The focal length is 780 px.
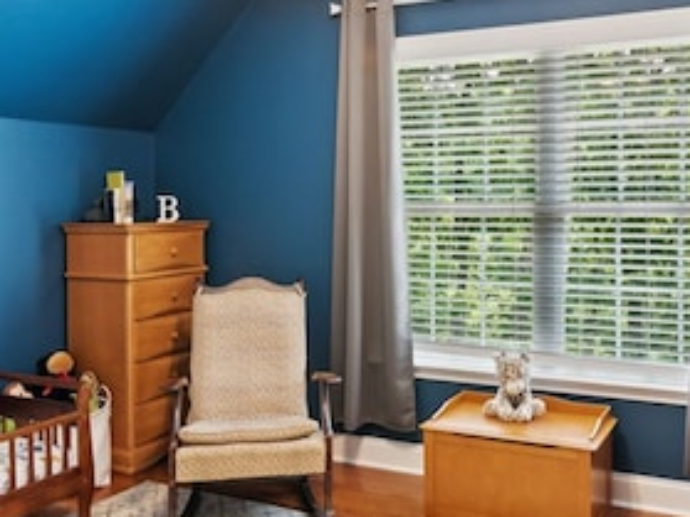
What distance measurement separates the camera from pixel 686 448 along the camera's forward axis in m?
3.24

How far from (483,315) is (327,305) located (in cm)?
87

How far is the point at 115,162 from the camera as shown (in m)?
4.68

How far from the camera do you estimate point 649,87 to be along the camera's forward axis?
341 centimetres

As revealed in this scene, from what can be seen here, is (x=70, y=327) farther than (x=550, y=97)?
Yes

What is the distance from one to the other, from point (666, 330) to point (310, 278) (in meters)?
1.89

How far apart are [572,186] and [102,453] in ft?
8.64

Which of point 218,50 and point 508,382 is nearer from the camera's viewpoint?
point 508,382

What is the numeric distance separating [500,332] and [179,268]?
180 cm

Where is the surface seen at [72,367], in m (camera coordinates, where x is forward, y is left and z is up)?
(4.34, 1.42, -0.57)

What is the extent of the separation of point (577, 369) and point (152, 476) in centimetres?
220

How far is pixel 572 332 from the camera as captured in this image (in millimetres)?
3711

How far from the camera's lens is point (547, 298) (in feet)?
12.4

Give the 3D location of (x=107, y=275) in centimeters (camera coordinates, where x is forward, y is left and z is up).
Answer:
(420, 121, -8)

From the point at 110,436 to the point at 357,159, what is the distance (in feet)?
6.18

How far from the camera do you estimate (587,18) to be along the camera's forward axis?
345 centimetres

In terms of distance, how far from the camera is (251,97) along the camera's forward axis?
14.7 feet

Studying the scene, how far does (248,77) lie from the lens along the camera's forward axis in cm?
448

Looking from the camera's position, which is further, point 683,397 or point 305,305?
point 305,305

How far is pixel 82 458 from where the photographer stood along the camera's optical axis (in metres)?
3.50

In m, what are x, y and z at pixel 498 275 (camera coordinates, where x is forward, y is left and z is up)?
(3.89, -0.78, -0.08)
